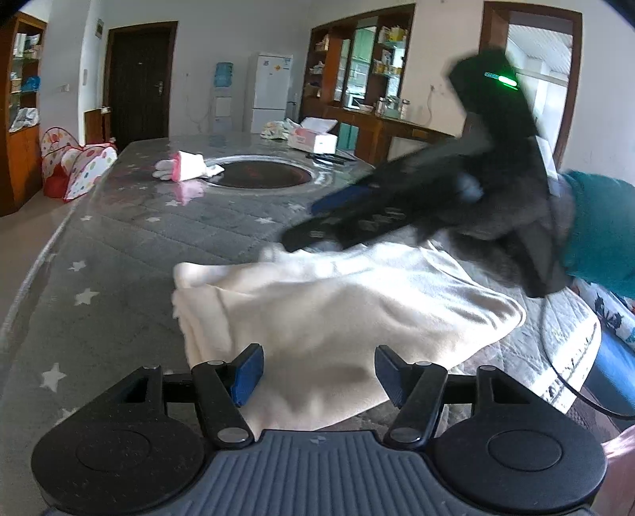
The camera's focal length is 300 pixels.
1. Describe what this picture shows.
A cream cloth lies folded on a grey, star-patterned table cover while a gloved hand holds a black device over it, with a fridge and wooden shelves in the room behind.
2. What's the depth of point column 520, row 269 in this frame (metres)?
0.181 m
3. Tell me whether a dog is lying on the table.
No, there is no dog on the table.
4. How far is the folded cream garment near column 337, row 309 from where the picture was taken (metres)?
0.212 m
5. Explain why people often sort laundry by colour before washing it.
Sorting by colour helps stop dye from dark clothes staining lighter ones.
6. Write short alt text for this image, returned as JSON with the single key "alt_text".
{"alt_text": "Gripper's view of a folded cream cloth on a star-patterned table cover, with a gloved hand holding a black device"}
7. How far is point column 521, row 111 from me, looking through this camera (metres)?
0.108 m
